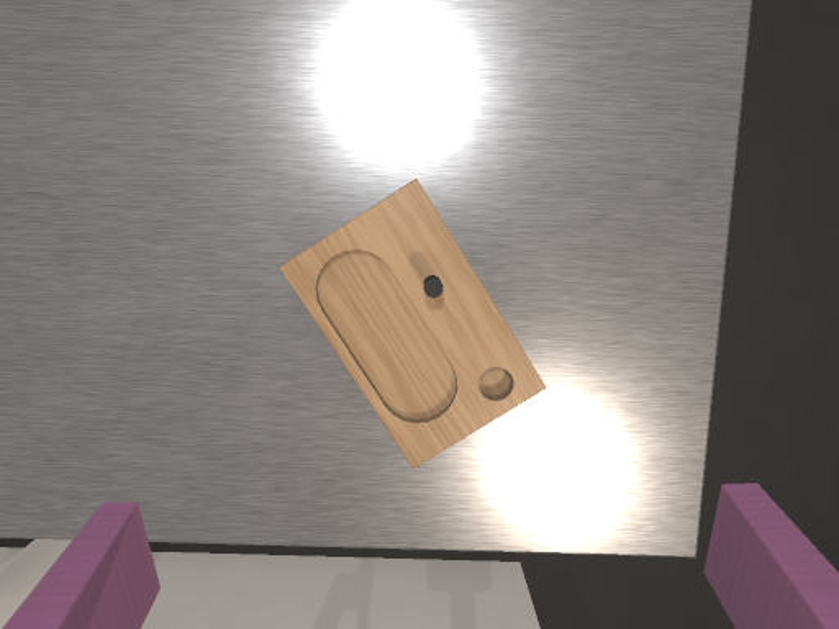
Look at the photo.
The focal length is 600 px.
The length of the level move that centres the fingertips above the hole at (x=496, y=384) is 0.040 m.
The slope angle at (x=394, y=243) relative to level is 0°.
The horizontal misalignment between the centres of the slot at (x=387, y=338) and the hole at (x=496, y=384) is 0.059 m.
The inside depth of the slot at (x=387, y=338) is 0.007 m.
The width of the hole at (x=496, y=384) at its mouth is 0.017 m.
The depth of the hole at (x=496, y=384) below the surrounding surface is 0.010 m.
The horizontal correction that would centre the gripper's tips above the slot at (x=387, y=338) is 0.019 m.
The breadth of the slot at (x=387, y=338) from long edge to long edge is 0.040 m.
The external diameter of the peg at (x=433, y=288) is 0.009 m.
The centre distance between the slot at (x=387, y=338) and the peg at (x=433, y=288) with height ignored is 0.035 m.
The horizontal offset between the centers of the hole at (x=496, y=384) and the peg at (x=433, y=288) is 0.059 m.
